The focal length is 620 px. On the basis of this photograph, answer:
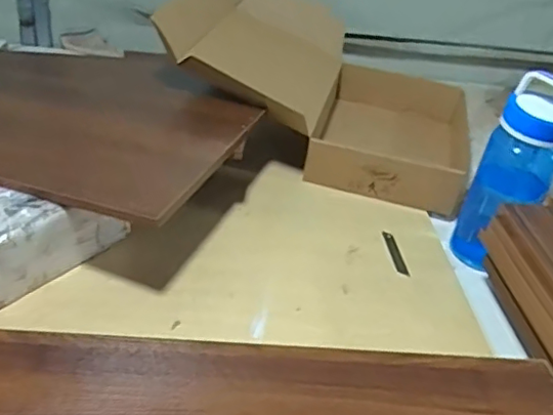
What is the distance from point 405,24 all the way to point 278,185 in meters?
0.93

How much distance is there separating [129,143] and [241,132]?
0.16 metres

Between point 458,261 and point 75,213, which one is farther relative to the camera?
point 458,261

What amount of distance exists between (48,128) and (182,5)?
1.539ft

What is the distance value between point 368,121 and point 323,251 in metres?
0.40

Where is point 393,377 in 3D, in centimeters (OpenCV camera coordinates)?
(10.5, 15.3, 55.8)

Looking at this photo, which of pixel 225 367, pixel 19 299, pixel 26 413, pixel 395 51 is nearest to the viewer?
pixel 26 413

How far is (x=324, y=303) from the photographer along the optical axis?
821 mm

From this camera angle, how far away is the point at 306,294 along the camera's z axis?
829mm

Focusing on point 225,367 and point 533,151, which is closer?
point 225,367

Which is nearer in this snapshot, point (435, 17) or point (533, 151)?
point (533, 151)

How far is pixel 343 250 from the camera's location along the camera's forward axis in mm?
915

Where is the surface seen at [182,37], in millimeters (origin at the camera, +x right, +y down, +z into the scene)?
(-193, -349, 1260)

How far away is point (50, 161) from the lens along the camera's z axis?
86.1 cm

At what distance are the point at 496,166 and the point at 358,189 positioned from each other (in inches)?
9.23

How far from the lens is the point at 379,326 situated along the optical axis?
0.81m

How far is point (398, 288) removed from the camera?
34.45 inches

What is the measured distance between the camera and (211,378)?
532mm

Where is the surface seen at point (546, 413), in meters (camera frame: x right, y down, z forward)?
(0.238, 0.182, 0.551)

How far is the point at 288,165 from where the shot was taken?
1076 mm

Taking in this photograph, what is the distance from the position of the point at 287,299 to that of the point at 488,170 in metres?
0.36

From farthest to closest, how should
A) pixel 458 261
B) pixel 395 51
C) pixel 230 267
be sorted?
pixel 395 51 > pixel 458 261 > pixel 230 267

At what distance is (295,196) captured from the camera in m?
1.03
